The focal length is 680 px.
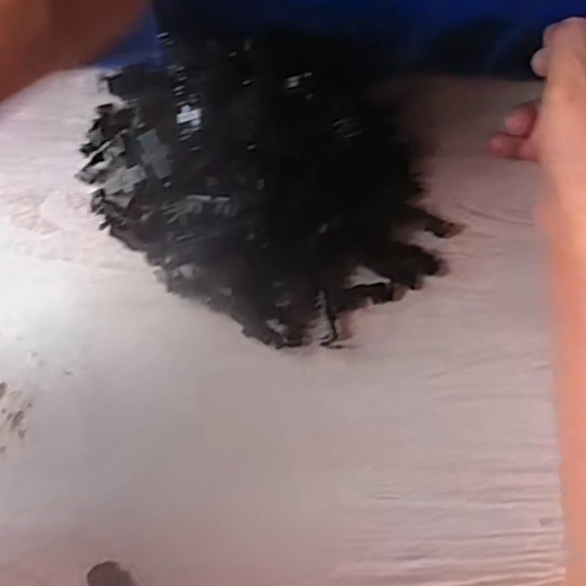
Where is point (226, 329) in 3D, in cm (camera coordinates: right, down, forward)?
(-3.6, 1.7, 37.2)

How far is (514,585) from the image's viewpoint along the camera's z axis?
1.198ft

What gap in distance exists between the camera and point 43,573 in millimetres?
350

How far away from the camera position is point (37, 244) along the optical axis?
0.374 meters

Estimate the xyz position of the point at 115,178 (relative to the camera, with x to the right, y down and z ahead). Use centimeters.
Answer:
(-9.9, -6.4, 37.3)

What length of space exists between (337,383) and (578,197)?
0.502 ft

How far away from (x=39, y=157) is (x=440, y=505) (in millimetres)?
284

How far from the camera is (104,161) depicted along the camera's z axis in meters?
0.373

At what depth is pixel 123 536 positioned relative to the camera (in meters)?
0.354

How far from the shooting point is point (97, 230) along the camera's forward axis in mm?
377

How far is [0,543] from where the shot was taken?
1.149 feet

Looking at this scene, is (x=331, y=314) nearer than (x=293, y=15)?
No

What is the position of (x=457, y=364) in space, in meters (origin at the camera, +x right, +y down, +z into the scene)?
(0.087, 0.035, 0.386)

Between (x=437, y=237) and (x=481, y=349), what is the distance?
0.063m

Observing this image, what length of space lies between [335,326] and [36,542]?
0.583 feet

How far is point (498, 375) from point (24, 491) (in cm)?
24.7

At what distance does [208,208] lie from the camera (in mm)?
354

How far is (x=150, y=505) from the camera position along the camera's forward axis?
0.358 m

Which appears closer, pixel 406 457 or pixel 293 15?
pixel 293 15

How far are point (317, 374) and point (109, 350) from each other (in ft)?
0.362

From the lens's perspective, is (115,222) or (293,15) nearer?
(293,15)
